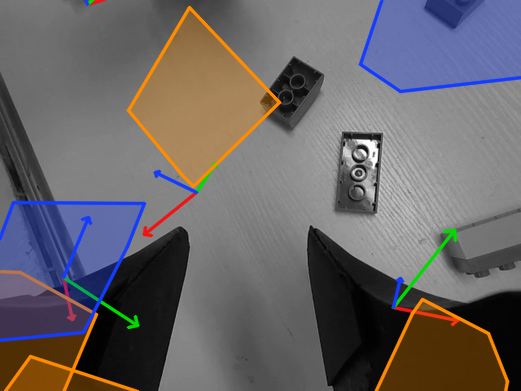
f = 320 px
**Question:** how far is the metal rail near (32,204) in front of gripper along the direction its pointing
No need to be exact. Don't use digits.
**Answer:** thirteen centimetres

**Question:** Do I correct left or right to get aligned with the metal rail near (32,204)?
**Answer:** left

